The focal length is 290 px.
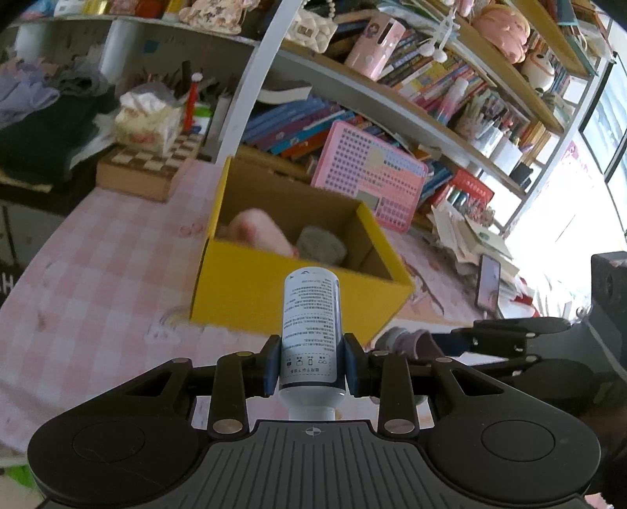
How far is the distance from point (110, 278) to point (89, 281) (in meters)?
0.029

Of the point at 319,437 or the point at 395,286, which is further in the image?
the point at 395,286

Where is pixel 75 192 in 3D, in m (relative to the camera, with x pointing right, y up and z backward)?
(-0.393, 0.127, -0.348)

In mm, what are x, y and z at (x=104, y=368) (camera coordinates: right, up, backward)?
(-200, -93, -214)

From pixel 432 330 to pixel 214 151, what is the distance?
25.26 inches

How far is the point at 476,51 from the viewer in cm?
55.2

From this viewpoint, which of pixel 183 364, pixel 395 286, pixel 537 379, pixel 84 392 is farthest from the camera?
pixel 395 286

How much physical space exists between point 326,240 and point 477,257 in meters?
0.486

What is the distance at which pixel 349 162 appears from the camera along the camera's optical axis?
27.78 inches

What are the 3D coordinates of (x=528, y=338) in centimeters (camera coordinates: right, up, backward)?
(15.4, -4.9, -16.5)

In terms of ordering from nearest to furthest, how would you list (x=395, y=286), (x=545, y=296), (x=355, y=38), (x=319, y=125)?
(x=395, y=286) → (x=355, y=38) → (x=319, y=125) → (x=545, y=296)

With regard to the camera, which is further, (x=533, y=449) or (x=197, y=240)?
(x=197, y=240)

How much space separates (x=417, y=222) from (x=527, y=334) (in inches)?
28.67

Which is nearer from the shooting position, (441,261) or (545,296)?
(441,261)

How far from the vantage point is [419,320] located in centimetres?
51.2

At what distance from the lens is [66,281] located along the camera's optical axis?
0.250 m

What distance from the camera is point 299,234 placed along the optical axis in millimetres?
504

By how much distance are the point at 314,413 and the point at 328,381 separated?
1.4 cm

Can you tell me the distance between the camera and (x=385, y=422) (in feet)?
0.201

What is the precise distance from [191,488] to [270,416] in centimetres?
25.0

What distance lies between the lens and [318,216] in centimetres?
49.0

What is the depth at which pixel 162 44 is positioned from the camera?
24.10 inches

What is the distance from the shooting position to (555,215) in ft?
4.215
